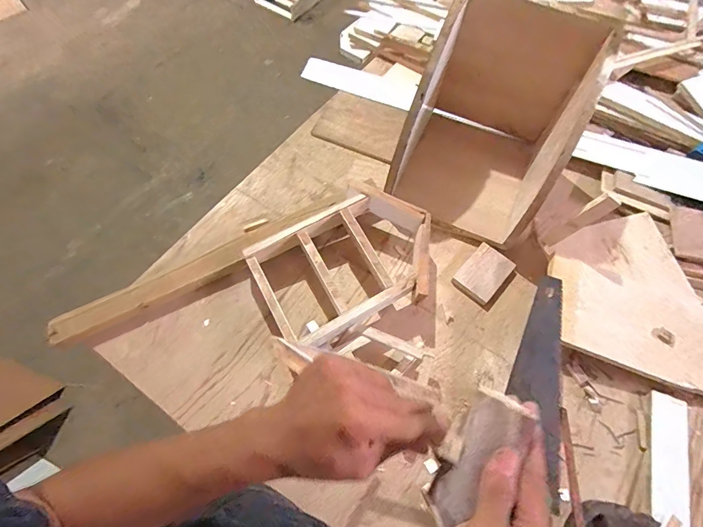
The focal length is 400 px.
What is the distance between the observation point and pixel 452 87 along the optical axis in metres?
0.969

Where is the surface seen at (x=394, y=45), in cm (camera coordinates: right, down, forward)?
(12.0, -62.5, 113.8)

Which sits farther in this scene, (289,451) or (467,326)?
(467,326)

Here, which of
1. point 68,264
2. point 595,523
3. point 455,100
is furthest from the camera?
point 68,264

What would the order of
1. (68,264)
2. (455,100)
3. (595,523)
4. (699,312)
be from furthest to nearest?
1. (68,264)
2. (455,100)
3. (699,312)
4. (595,523)

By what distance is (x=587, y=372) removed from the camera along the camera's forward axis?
737 millimetres

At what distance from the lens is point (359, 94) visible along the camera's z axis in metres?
1.069

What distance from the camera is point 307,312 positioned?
0.776 meters

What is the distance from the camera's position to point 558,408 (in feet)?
2.255

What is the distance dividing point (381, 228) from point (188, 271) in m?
0.405

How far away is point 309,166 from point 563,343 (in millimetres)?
650

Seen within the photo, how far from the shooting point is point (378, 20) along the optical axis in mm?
1204

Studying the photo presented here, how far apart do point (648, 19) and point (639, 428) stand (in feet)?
3.997

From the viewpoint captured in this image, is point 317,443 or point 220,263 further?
point 220,263

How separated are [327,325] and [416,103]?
1.410 feet

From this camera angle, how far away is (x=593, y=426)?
2.313ft

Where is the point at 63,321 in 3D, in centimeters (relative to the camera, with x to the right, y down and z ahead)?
(-52.0, 10.4, 70.6)

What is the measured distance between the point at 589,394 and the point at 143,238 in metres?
1.818

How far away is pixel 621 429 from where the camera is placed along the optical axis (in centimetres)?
70.2

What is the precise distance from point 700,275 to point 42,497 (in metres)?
1.106

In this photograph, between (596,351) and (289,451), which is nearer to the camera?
(289,451)

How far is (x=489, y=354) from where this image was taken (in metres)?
0.765

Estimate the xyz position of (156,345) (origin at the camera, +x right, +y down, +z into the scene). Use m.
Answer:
(-0.367, 0.154, 0.738)
